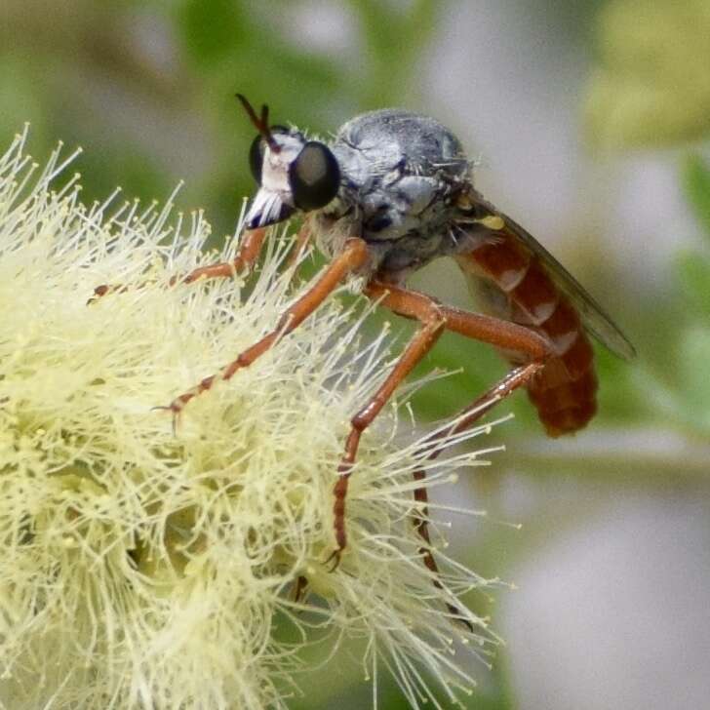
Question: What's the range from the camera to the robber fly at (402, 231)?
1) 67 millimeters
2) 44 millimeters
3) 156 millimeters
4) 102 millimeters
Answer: 1)

